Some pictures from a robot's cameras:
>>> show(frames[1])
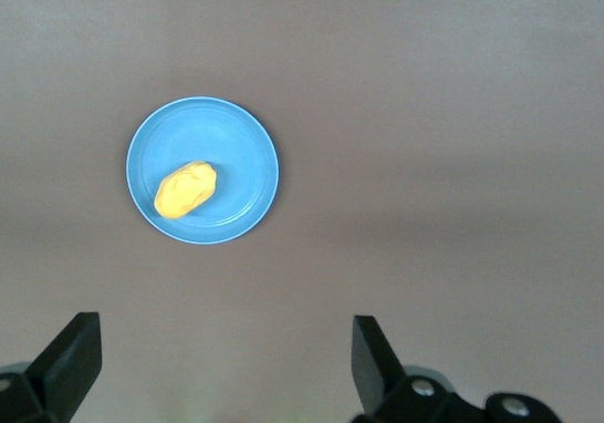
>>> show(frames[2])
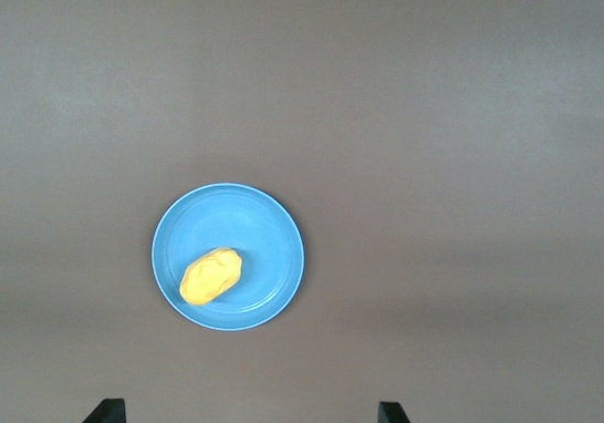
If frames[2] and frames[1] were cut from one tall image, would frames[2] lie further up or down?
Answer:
up
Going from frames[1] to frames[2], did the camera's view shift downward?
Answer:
no
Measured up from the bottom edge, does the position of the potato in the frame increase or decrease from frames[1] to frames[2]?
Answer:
decrease
